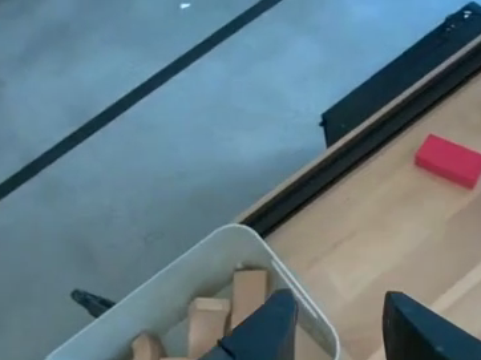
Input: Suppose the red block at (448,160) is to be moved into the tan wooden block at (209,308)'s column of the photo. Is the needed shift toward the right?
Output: no
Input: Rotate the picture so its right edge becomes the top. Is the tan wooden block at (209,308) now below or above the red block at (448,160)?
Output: below
